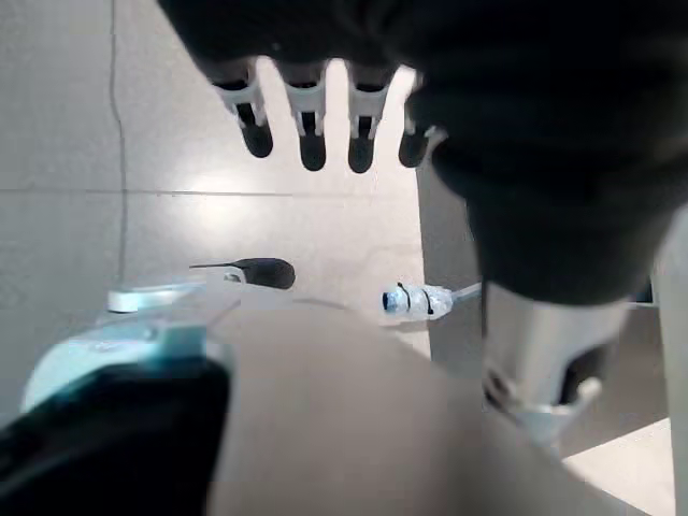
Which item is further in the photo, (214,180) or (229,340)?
(214,180)

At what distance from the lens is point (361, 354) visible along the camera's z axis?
149 mm

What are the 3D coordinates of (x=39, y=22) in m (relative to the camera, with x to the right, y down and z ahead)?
(-0.516, -0.423, 0.544)

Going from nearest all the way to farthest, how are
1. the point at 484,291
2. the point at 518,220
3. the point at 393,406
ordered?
the point at 518,220, the point at 484,291, the point at 393,406

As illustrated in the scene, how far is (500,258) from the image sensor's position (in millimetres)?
76

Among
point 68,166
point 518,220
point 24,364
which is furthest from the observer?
point 68,166

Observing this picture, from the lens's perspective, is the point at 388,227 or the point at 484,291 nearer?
the point at 484,291

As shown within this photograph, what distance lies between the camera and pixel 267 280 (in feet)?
1.842

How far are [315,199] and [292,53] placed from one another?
56.7 centimetres

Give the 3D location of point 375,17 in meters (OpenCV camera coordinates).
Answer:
(0.005, -0.049, 0.064)

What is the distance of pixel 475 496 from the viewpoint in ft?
0.302

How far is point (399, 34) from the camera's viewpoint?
0.063m

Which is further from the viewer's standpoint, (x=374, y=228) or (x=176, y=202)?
(x=374, y=228)

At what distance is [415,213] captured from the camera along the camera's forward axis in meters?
0.705

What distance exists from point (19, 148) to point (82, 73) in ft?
0.521

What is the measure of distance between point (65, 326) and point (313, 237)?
0.415 metres

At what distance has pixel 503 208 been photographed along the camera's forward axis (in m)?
0.066

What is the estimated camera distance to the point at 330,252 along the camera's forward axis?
25.19 inches

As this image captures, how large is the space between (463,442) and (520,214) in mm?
77

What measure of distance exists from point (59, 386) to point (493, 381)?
0.175m

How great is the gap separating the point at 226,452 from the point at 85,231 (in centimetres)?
59.2

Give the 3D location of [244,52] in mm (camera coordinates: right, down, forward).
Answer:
(-27, -57, 86)

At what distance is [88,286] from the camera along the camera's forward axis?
533 mm
